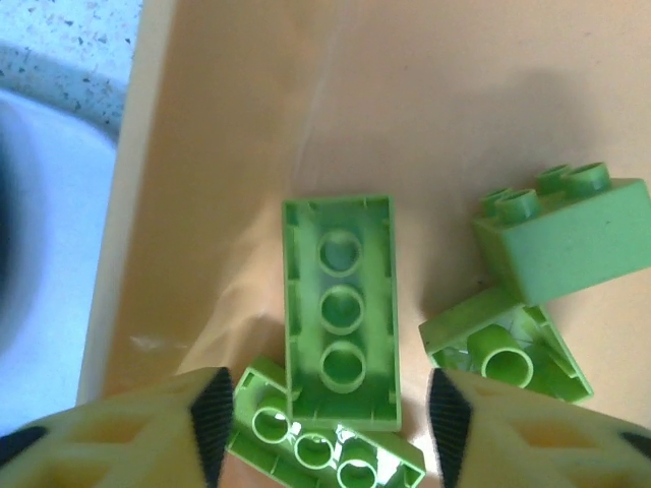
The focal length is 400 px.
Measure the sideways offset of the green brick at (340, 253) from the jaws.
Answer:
right 2 millimetres
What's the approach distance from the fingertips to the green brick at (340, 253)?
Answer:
26 millimetres
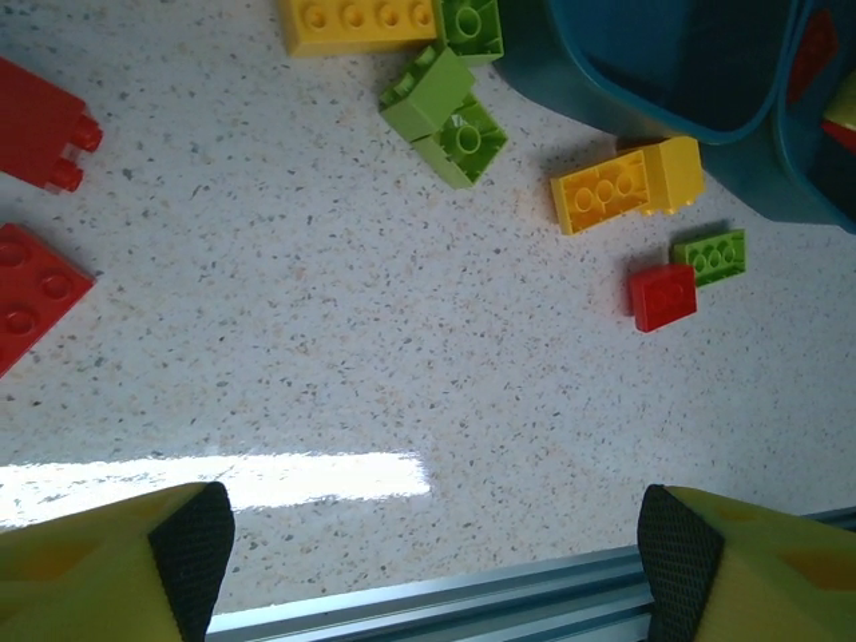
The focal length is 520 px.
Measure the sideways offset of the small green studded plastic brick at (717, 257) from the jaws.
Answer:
right 194 millimetres
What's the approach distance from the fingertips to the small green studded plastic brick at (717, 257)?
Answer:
274 millimetres
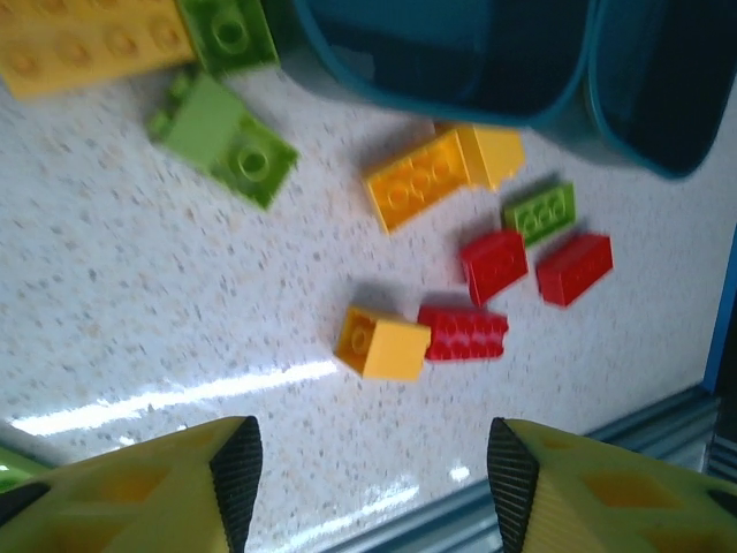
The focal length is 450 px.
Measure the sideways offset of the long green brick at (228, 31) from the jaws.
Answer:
left 59 millimetres
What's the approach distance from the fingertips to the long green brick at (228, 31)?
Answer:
133 millimetres
